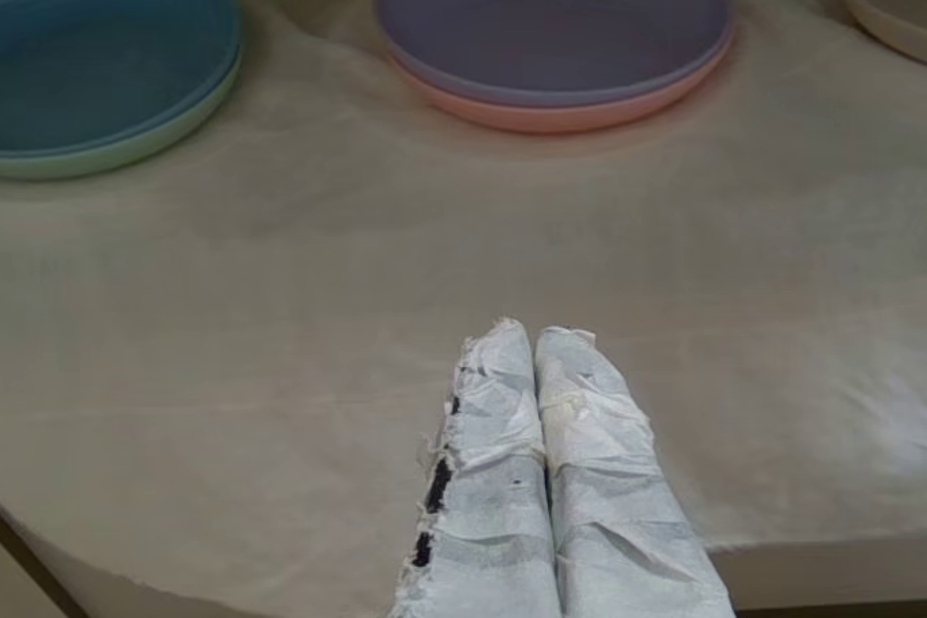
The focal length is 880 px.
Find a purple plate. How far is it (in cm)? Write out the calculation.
Position in the image: (544, 12)
Opposite edges: (377, 14), (730, 14)
Apparent span = 730 - 377 = 353 px
True span ~ 20.1 cm
Depth = focal length * true span / apparent span = 880 * 20.1 / 353 = 50.1 cm
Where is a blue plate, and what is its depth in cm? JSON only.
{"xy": [76, 50], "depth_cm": 53.8}
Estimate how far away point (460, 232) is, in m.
0.444
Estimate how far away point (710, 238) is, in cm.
44.2
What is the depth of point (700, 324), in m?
0.437
